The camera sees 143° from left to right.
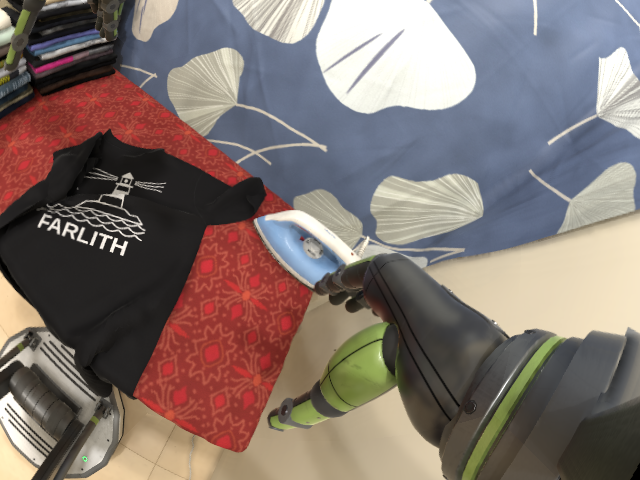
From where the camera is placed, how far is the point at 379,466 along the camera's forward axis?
0.325 m

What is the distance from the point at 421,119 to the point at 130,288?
65.6 centimetres

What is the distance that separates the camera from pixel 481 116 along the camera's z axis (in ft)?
1.417

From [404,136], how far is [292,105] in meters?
0.272

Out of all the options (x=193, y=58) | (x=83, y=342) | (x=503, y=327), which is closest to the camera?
(x=83, y=342)

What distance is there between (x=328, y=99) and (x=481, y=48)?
1.191 ft

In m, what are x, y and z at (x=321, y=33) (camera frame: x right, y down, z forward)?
(0.003, -0.440, 0.422)

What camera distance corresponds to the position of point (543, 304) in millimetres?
291

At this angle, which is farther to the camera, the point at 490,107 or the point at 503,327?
the point at 490,107

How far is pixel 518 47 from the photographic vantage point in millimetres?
306

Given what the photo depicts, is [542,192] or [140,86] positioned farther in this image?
[140,86]

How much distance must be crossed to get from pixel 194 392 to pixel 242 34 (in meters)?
0.749

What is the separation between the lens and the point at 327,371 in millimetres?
102

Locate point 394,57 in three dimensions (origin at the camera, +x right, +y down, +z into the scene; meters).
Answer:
(0.154, -0.378, 0.421)

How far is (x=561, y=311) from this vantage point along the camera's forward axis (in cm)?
25.3

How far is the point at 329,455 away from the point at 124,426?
0.845m

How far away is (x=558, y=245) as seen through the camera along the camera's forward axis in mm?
316

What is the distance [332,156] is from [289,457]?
0.808m

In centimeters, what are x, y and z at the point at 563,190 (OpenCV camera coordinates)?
(48.7, -9.9, 34.1)

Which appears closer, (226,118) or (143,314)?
(143,314)

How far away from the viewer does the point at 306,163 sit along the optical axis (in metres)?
0.650

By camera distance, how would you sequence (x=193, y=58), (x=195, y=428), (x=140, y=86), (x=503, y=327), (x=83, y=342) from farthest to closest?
(x=140, y=86), (x=193, y=58), (x=503, y=327), (x=195, y=428), (x=83, y=342)

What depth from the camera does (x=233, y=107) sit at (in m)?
0.597
